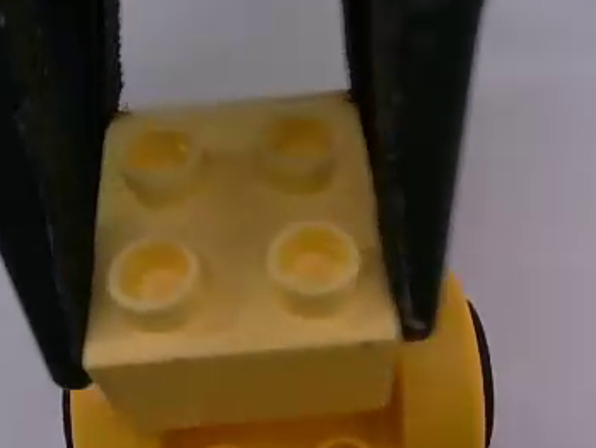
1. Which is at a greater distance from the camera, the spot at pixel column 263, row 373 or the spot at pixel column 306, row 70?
The spot at pixel column 306, row 70, by depth.
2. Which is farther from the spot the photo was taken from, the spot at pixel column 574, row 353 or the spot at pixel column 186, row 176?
The spot at pixel column 574, row 353 is further.
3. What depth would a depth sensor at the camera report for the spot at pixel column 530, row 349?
Close to 12.3 centimetres.
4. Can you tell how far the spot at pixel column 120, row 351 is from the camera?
Maybe 7.1 centimetres.
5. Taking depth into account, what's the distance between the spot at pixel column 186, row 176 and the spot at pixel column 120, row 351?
roughly 2.2 centimetres
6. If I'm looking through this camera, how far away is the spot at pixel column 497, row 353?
I'd say 12.3 centimetres.
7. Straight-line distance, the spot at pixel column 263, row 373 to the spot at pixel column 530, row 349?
Around 6.9 centimetres.
